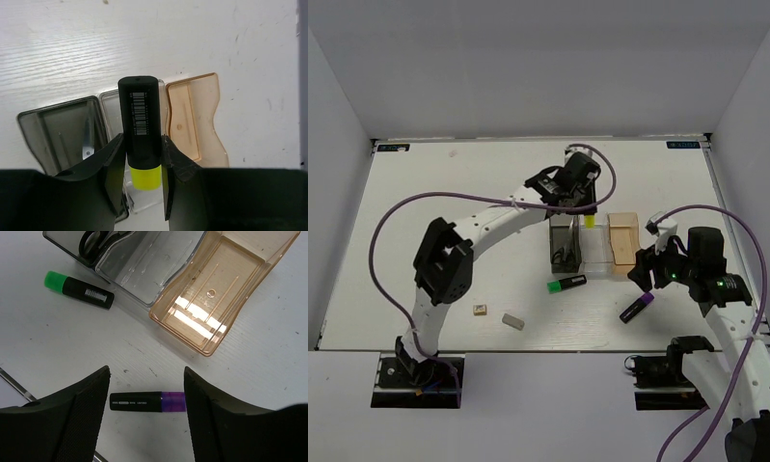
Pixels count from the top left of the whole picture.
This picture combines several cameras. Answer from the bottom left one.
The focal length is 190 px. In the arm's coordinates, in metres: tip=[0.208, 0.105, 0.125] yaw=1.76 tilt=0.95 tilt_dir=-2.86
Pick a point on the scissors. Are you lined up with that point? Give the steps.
Scissors: pixel (98, 239)
Going straight down, the gripper lands at: (160, 365)
Gap right in the image ≈ -0.087 m
Gap up in the image ≈ 0.175 m
Image right, in the arm's axes = (cos(yaw), sin(yaw)) = (cos(1.76), sin(1.76)) = (-0.188, 0.982)
Image up, in the arm's axes = (-sin(yaw), cos(yaw)) = (-0.982, -0.188)
Move = gap right × image right + gap up × image up = -0.087 × (-0.188, 0.982) + 0.175 × (-0.982, -0.188) = (-0.155, -0.118) m
Goal = tip + move = (0.208, 0.105) + (-0.155, -0.118) = (0.053, -0.013) m
Length of the move = √((-0.155)² + (-0.118)²) = 0.195 m
Lined up (within 0.02 m)? 0.195 ≥ 0.02, so no
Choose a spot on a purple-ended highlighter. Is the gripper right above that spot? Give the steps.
Purple-ended highlighter: pixel (147, 402)
Going straight down, the gripper lands at: (160, 365)
Gap right in the image ≈ -0.015 m
Gap up in the image ≈ -0.049 m
Image right, in the arm's axes = (cos(yaw), sin(yaw)) = (cos(1.76), sin(1.76)) = (-0.188, 0.982)
Image up, in the arm's axes = (-sin(yaw), cos(yaw)) = (-0.982, -0.188)
Move = gap right × image right + gap up × image up = -0.015 × (-0.188, 0.982) + (-0.049) × (-0.982, -0.188) = (0.051, -0.006) m
Goal = tip + move = (0.208, 0.105) + (0.051, -0.006) = (0.259, 0.099) m
Length of the move = √(0.051² + (-0.006)²) = 0.051 m
Lined up (within 0.02 m)? 0.051 ≥ 0.02, so no
